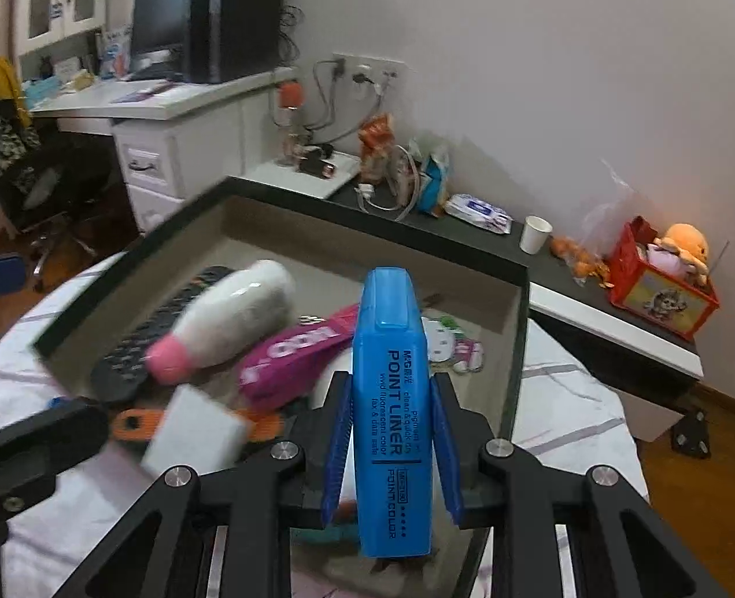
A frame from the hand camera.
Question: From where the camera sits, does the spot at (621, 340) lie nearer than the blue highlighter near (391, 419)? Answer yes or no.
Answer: no

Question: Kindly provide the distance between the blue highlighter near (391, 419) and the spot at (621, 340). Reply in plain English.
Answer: The real-world distance between the blue highlighter near (391, 419) and the spot at (621, 340) is approximately 85.3 centimetres.

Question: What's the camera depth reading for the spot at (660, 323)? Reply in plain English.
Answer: The spot at (660, 323) appears at a camera distance of 74.0 centimetres.

